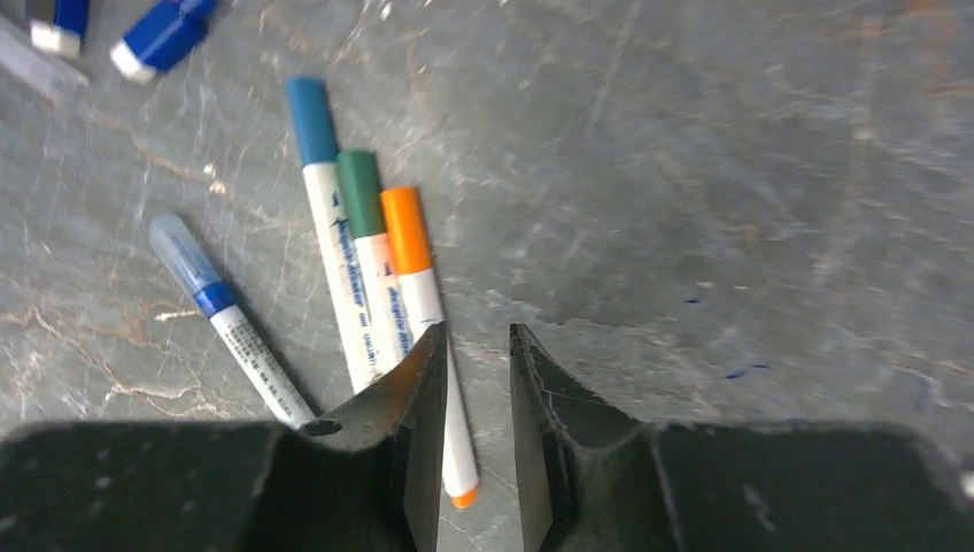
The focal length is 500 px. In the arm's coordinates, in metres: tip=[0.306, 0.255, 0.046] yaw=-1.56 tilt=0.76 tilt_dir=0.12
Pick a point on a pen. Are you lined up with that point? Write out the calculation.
Pen: pixel (180, 253)
Spot straight below the gripper: (489, 309)
Offset right in the image ≈ -0.119 m
Offset up in the image ≈ 0.019 m
Image right, in the arm's axes = (cos(yaw), sin(yaw)) = (cos(-1.56), sin(-1.56)) = (0.011, -1.000)
Image up, in the arm's axes = (-sin(yaw), cos(yaw)) = (1.000, 0.011)
Move = offset right * image right + offset up * image up = -0.119 * (0.011, -1.000) + 0.019 * (1.000, 0.011) = (0.018, 0.119) m
New position = tip + move = (0.306, 0.255) + (0.018, 0.119) = (0.324, 0.374) m
Length of the move = sqrt(0.018^2 + 0.119^2) = 0.120 m
Lined up (within 0.02 m)? 0.120 >= 0.02, so no
